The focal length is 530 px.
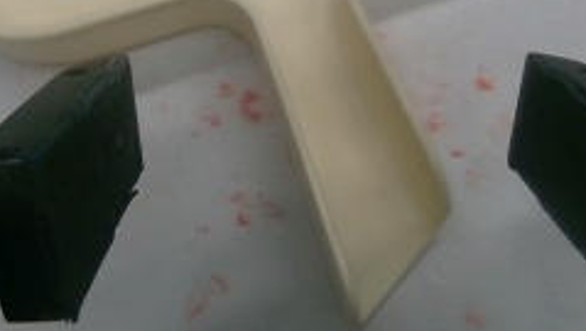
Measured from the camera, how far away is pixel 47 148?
0.07 meters

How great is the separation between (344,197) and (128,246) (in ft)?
0.17

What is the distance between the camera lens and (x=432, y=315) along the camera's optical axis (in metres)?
0.12

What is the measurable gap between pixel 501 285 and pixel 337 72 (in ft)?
0.21

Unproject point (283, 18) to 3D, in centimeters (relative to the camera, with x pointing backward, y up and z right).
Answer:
(-14.4, 4.1, -0.3)

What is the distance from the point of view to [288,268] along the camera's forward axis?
4.86 inches

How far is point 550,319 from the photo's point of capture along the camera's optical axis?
4.65 inches

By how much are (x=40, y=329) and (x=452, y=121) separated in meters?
0.11

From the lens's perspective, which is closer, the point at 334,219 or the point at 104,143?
the point at 104,143

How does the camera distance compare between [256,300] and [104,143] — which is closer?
[104,143]

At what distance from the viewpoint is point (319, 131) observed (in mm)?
134

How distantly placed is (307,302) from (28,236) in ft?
0.22

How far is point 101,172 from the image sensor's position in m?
0.08

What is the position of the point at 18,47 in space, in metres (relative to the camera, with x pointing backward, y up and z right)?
(-0.125, 0.028, -0.065)

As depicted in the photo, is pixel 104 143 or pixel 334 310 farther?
pixel 334 310

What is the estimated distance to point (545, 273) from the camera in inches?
4.77

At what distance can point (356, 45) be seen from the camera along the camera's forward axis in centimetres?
13.9

